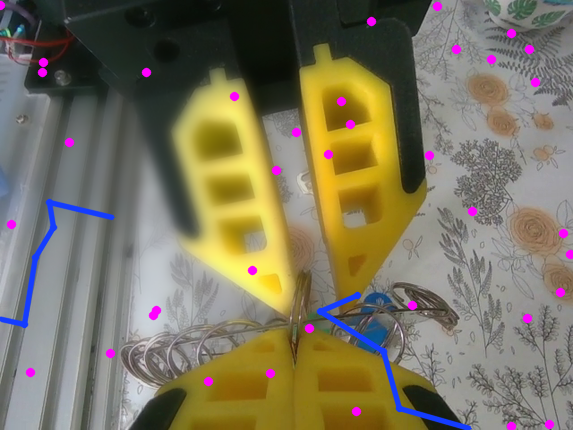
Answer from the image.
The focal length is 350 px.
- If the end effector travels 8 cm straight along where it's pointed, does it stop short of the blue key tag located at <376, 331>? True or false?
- true
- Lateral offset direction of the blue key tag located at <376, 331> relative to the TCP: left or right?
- right
